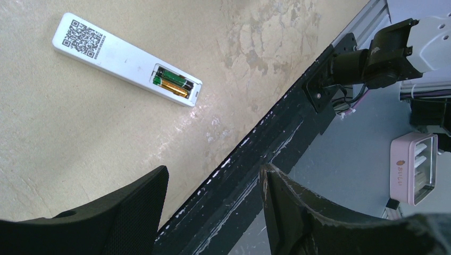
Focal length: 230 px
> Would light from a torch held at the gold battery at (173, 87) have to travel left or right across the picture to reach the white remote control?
left
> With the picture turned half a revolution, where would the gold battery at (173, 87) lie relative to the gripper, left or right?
right
